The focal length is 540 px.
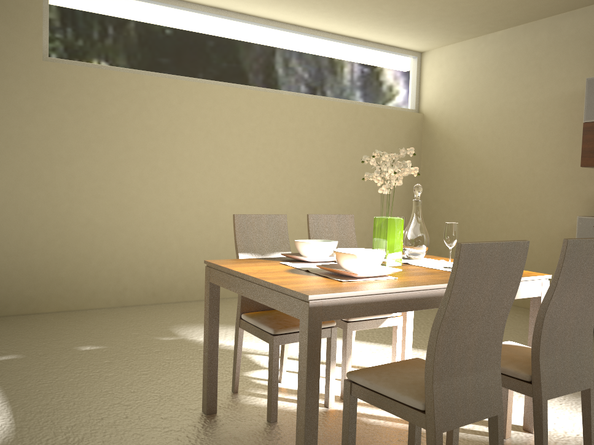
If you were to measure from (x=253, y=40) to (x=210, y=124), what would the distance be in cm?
108

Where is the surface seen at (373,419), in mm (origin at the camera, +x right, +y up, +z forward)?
(394, -1013, 2794)

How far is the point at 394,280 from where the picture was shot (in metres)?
2.33

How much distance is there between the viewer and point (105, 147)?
197 inches

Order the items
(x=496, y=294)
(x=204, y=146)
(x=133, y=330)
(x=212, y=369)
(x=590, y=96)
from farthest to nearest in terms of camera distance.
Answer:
(x=204, y=146)
(x=590, y=96)
(x=133, y=330)
(x=212, y=369)
(x=496, y=294)

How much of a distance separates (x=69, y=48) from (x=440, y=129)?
4.27 metres

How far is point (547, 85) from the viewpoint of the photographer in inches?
217

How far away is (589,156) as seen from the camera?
4.79 metres

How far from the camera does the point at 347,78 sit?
6.49 metres

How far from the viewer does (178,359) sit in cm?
367

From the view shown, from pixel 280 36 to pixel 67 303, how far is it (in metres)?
3.53

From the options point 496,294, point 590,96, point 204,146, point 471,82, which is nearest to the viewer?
point 496,294

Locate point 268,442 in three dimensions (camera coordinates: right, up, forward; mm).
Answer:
(-130, -1012, 2505)

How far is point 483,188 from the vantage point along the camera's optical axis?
620 cm

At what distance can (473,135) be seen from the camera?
631 centimetres

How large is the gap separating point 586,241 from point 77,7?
4.65 m

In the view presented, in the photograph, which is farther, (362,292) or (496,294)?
(362,292)

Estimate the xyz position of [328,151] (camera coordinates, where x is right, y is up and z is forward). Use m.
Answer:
(0.37, 0.82, 6.28)

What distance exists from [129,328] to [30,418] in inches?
68.8

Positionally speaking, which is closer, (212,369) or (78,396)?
(212,369)

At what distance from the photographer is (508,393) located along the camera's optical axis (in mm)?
2599

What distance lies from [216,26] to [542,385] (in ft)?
15.6

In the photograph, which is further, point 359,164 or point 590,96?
point 359,164
